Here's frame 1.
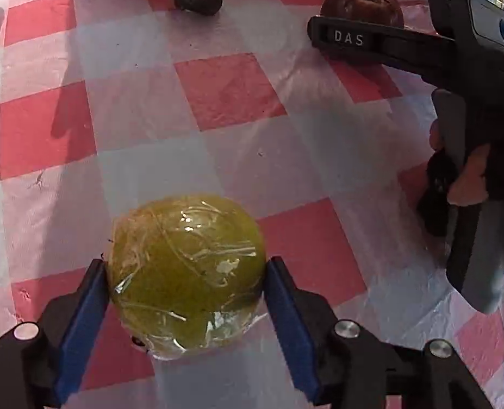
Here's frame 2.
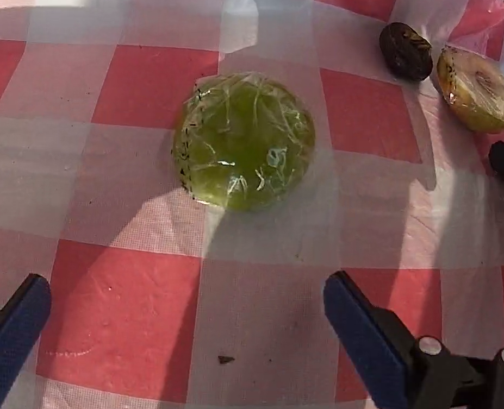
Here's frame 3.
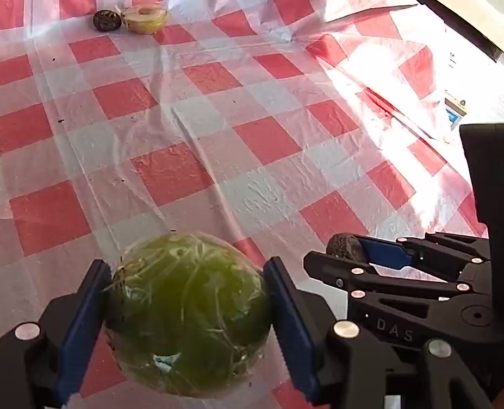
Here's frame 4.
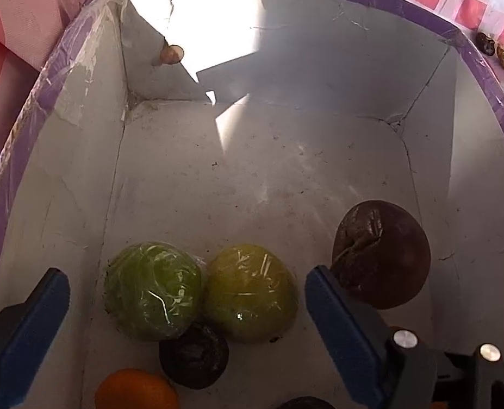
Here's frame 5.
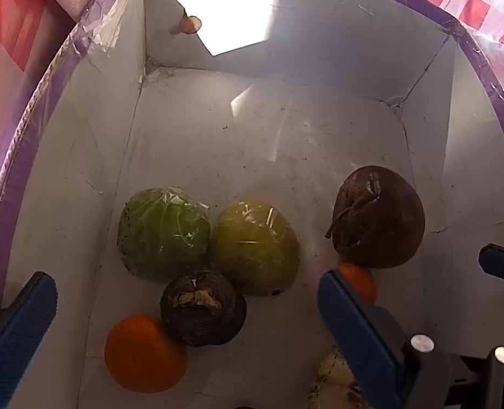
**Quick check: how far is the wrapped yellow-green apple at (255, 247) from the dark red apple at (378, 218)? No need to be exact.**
My estimate is 7 cm.

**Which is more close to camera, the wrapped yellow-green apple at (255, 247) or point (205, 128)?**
the wrapped yellow-green apple at (255, 247)

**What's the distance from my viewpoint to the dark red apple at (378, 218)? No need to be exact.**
Somewhere near 18 cm.

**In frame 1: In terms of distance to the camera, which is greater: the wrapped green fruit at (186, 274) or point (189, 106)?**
Looks like point (189, 106).

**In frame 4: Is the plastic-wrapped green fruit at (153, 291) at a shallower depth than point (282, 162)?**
yes

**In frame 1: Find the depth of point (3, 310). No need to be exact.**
Point (3, 310) sits about 13 cm away.

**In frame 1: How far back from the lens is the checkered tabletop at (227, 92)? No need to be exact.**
Estimated at 21 cm.

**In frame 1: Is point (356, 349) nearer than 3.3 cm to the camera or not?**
no

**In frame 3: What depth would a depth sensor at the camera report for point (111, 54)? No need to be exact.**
About 35 cm from the camera.

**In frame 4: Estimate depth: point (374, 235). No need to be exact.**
17 cm or so.

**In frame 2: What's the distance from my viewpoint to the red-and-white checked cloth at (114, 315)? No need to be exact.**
9 cm or so.

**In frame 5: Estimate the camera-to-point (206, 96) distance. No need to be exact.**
25 cm or so.

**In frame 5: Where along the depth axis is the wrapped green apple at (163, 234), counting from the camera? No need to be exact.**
It's roughly 18 cm from the lens.

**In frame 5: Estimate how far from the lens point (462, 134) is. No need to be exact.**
Somewhere near 21 cm.

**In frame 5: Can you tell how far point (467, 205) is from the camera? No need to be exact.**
Depth: 21 cm.

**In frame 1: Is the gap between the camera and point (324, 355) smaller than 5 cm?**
no

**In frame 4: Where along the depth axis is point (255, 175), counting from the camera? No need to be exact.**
Roughly 24 cm.

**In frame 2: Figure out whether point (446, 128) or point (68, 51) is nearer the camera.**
It looks like point (68, 51) is nearer.

